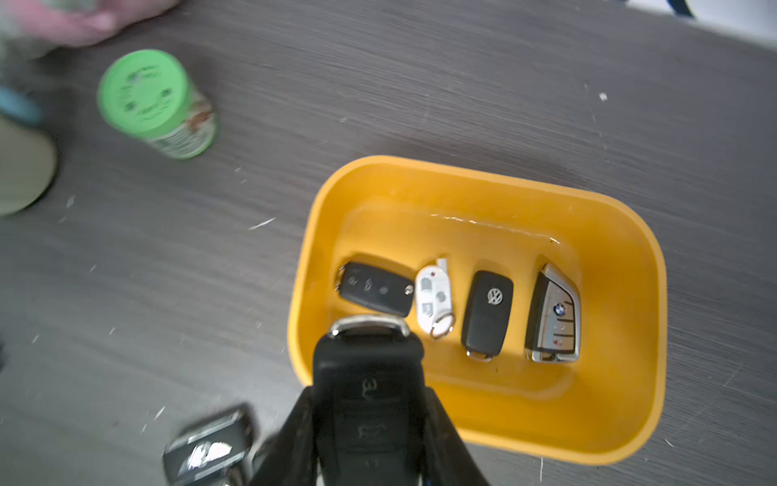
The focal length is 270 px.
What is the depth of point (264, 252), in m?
0.252
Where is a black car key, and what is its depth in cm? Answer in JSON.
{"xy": [487, 314], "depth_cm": 21.8}
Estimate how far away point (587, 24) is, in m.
0.282
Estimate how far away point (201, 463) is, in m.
0.211
